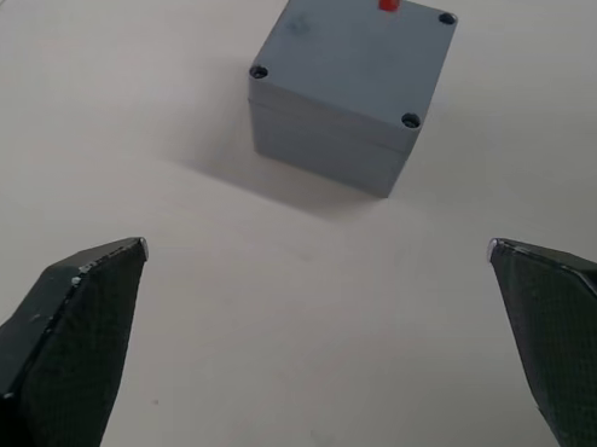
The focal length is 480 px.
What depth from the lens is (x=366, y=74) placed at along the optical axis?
200mm

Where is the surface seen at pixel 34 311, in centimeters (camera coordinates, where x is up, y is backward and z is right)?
(-1.2, -6.3, -3.6)

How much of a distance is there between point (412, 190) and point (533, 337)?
161 mm

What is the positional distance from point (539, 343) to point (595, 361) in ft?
0.048

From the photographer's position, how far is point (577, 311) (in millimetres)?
74

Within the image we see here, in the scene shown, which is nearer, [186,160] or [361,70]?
[361,70]

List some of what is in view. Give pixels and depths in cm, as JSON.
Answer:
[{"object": "grey box", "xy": [325, 150], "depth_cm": 22.3}, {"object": "lid", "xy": [351, 54], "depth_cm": 20.4}]

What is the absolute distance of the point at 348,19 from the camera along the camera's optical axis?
0.213 meters

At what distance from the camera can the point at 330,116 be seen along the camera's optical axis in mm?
201

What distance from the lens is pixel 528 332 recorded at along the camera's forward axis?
0.290 ft

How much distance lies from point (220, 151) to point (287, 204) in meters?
0.046

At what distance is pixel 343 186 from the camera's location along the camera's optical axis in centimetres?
24.3

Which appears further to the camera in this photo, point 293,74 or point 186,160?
point 186,160

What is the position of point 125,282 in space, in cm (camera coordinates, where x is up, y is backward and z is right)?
(-1.1, -8.6, -3.2)

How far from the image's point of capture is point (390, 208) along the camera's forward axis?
238 mm

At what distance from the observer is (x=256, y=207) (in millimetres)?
236

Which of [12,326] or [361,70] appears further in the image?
[361,70]

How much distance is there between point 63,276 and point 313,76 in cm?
15.0
